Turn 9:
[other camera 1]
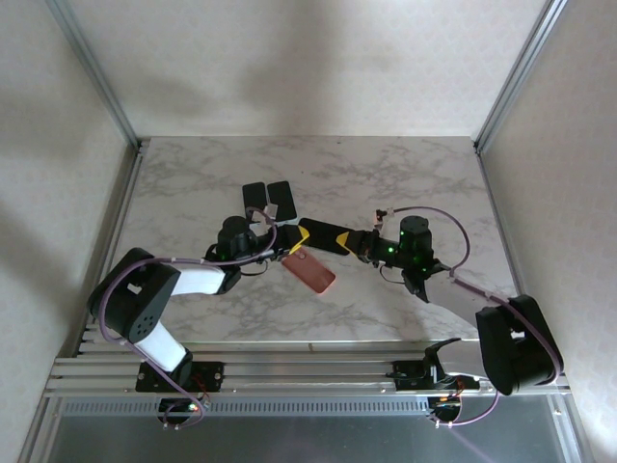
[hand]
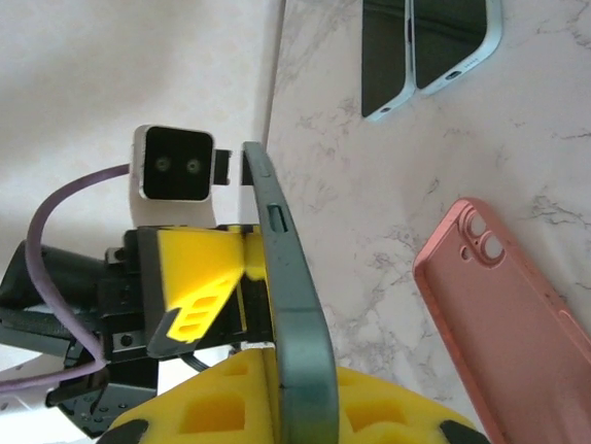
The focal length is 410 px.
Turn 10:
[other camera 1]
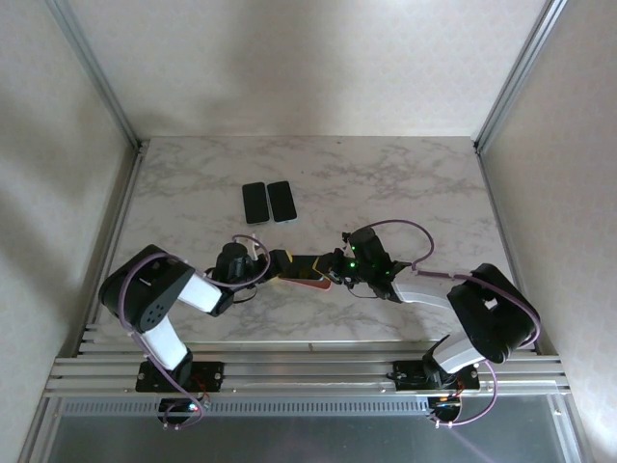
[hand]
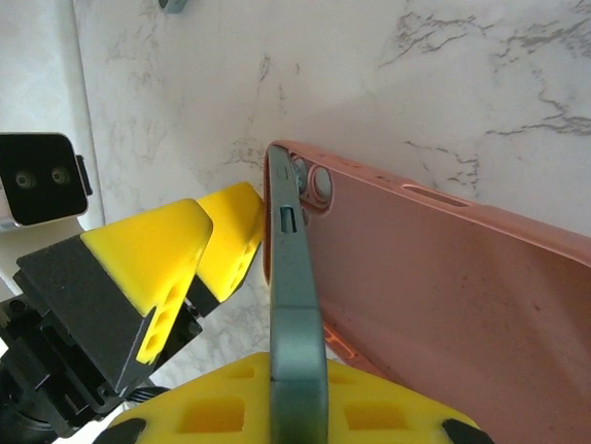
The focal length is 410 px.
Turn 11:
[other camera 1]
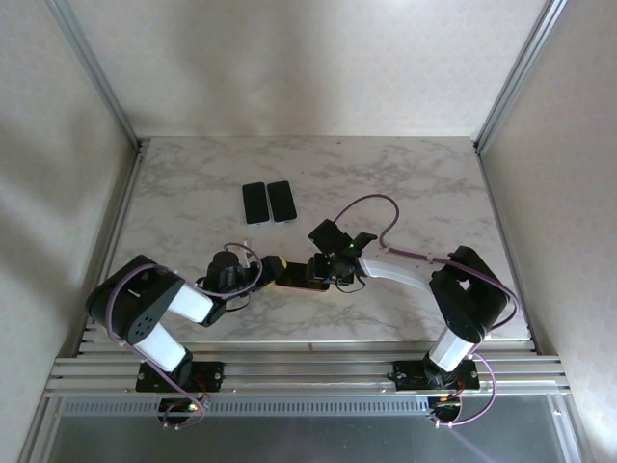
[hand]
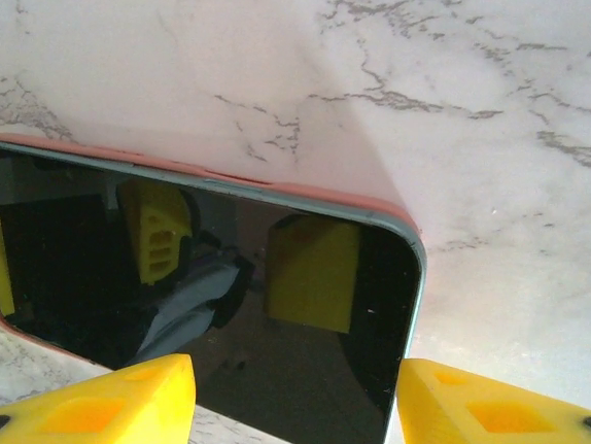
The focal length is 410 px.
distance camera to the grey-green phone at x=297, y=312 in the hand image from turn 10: 63 millimeters
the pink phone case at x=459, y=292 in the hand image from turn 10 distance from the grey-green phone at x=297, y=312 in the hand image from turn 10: 66 millimeters
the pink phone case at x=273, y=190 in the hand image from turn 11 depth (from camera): 109 millimeters
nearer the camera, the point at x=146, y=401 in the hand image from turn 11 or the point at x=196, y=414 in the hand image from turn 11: the point at x=146, y=401 in the hand image from turn 11
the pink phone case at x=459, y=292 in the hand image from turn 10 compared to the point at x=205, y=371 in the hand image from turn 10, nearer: the pink phone case at x=459, y=292 in the hand image from turn 10
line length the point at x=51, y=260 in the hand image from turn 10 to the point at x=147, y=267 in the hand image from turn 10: 35 millimeters
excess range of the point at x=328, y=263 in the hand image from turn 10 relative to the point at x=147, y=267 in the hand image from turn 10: 25 millimeters
